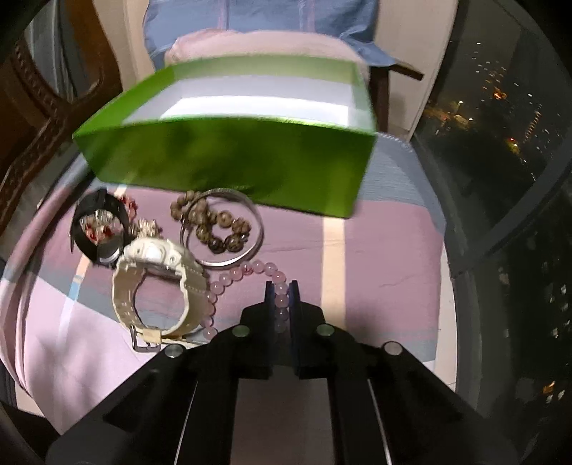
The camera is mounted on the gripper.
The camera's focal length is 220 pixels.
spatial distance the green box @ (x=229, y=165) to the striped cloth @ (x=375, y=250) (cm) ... 12
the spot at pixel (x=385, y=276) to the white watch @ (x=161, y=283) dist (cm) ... 15
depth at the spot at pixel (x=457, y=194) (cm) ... 64
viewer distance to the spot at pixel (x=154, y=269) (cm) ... 11
